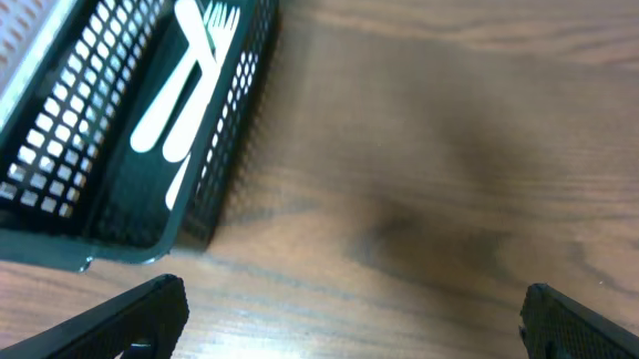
<question>The black basket at column 84, row 212: how far in front of the fingers, along the direction the hand points (centimeters)? Answer in JSON.</question>
<answer>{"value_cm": 16.6}</answer>
<question>How far across, left or right, is the black basket at column 84, row 212 from the jaws (centimeters)? Answer in JSON. Positive means right.</question>
<answer>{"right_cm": -20.7}</answer>
